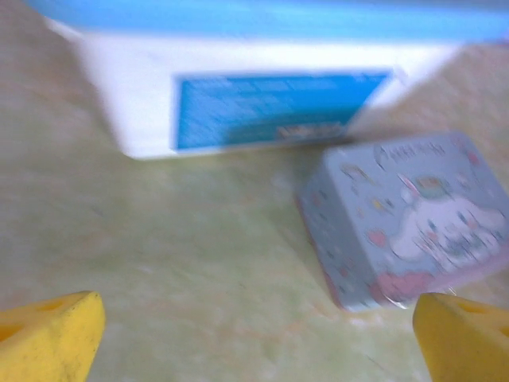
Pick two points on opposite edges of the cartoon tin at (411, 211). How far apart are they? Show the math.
Physical span ≈ 18.5 cm
Opposite edges: (315, 248), (497, 180)
Apparent span = √((497 − 315)² + (248 − 180)²) = 194 px
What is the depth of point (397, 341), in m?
0.28
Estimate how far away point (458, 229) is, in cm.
25.6
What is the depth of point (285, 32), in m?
0.17
